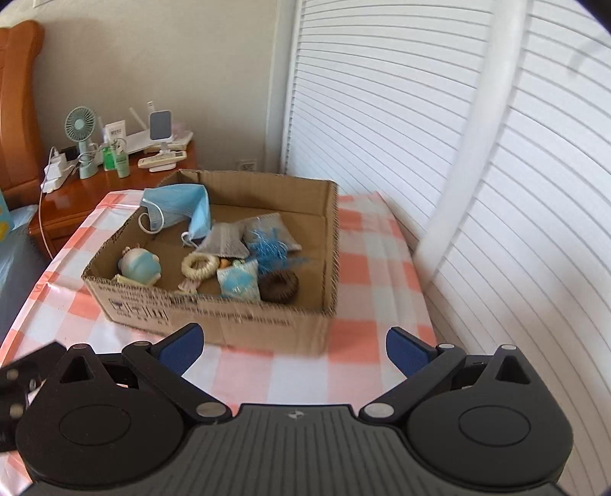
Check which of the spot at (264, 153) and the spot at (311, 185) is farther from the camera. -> The spot at (264, 153)
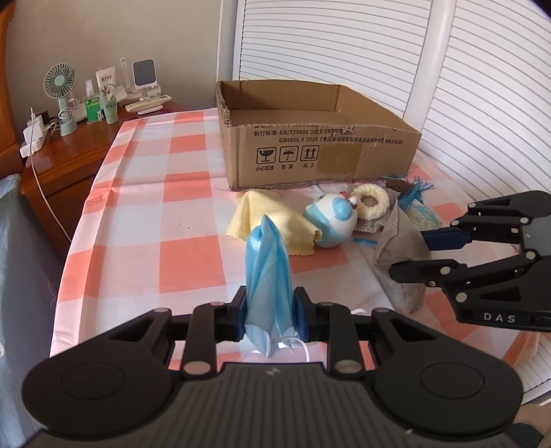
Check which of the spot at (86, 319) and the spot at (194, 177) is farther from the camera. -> The spot at (194, 177)
